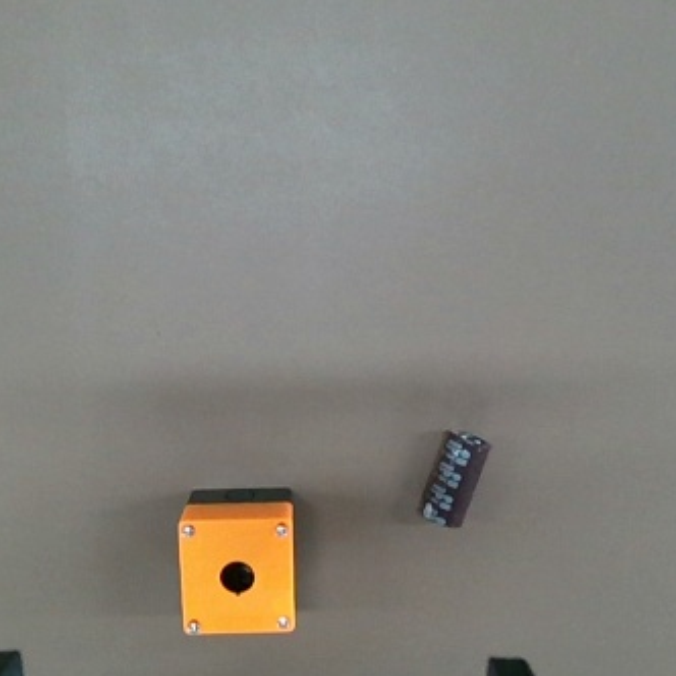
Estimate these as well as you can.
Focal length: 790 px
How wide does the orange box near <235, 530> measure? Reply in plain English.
Width-wise, the orange box near <235, 530> comes in at 7.2 cm.
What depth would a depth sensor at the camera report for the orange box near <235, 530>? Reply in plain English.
In camera coordinates, the orange box near <235, 530> has a depth of 49.7 cm.
